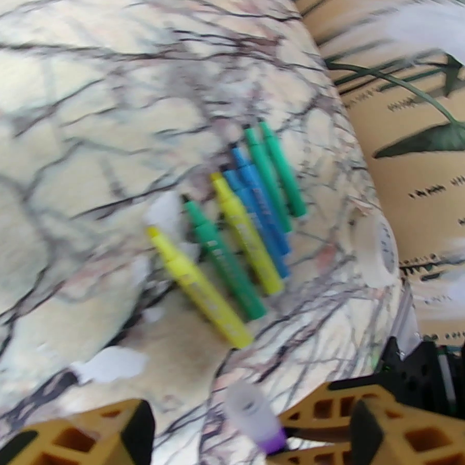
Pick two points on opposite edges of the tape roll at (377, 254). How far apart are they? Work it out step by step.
Physical size ≈ 11.6 cm
Edge pixels: (367, 214), (385, 286)
Apparent size = √((385 − 367)² + (286 − 214)²) = 74 px
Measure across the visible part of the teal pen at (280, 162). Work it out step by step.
Physical size ≈ 11.2 cm
Edge pixels: (264, 120), (301, 216)
Apparent size = √((301 − 264)² + (216 − 120)²) = 103 px
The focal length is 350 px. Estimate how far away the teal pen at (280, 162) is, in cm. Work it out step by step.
Distance from the camera = focal length × physical size / apparent size = 350 × 11.2 / 103 = 38.1 cm
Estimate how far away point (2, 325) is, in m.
0.139
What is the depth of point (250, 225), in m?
0.295
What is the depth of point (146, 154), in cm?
24.0
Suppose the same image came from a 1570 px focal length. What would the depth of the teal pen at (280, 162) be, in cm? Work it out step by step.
Distance from the camera = focal length × physical size / apparent size = 1570 × 11.2 / 103 = 170.7 cm
